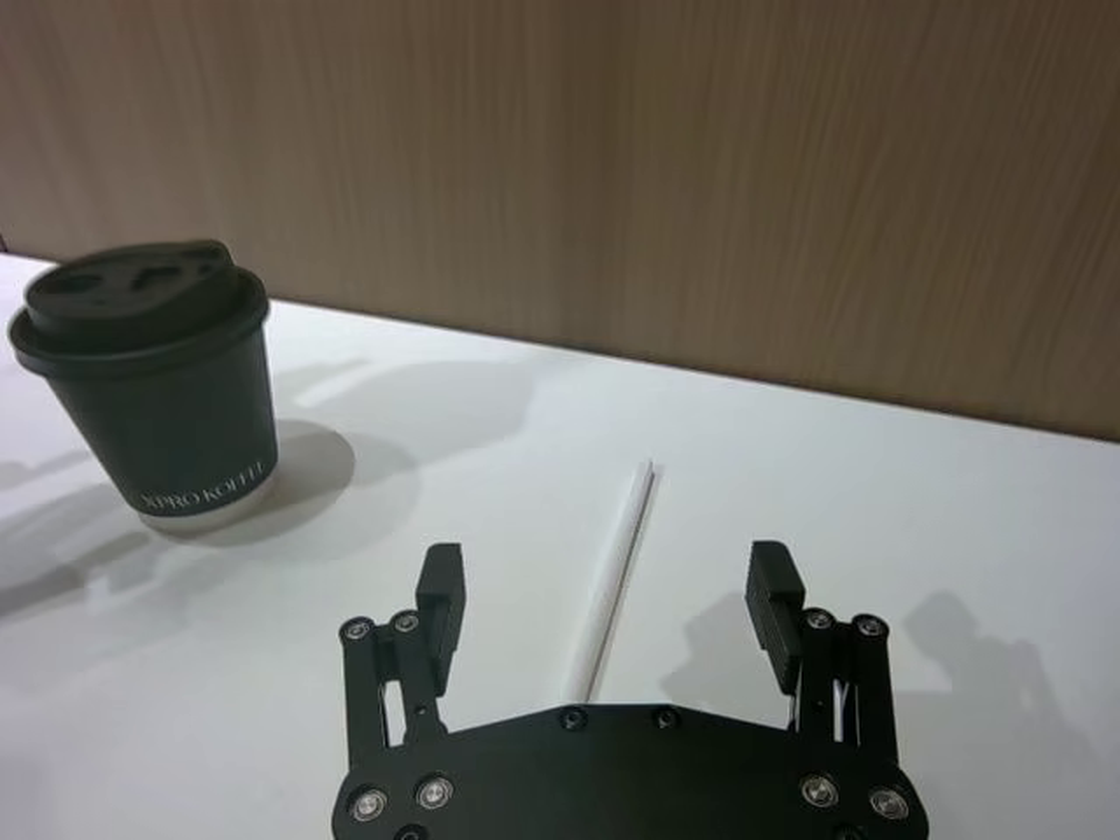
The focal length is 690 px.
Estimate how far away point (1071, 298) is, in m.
0.34
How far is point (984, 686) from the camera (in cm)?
25.9
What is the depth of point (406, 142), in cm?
39.3
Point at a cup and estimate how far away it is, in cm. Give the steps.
Pixel: (167, 410)
Edges: (84, 438), (267, 297)
Span in pixels = √((267 - 84)² + (438 - 297)²) = 231 px
Physical span ≈ 9.1 cm
Depth = focal length × physical span / span in pixels = 690 × 9.1 / 231 = 27.2 cm
